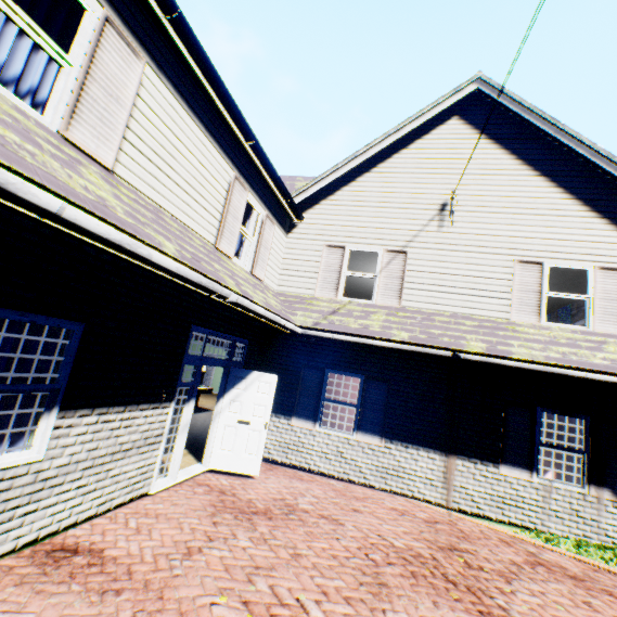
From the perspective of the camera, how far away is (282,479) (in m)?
8.14

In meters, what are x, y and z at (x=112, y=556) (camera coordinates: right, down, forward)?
(-2.33, 2.94, 4.26)

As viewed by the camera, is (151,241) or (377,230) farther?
(377,230)

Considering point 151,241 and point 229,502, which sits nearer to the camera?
point 151,241

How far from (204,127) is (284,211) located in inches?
162

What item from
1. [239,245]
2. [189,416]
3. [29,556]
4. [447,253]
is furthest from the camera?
[447,253]

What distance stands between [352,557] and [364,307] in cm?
555

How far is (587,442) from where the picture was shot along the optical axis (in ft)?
24.9

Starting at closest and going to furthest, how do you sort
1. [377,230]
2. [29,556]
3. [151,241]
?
[151,241]
[29,556]
[377,230]

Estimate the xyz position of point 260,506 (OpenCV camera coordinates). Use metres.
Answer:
(-0.86, 3.58, 6.41)

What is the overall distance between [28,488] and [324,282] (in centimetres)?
742

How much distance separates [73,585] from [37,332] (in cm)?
272

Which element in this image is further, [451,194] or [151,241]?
[451,194]

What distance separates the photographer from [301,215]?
33.6ft

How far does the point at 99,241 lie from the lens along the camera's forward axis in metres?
2.88

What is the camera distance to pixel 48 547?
426 centimetres

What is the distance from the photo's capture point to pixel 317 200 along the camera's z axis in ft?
34.4

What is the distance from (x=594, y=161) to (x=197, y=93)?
9.25 metres

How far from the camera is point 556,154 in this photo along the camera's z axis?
8954 mm

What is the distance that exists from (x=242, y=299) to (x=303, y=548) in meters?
3.73

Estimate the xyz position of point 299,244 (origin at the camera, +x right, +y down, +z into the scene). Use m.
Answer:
(-0.26, -1.94, 10.34)

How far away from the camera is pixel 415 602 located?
4265 millimetres

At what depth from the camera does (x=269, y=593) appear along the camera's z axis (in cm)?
402
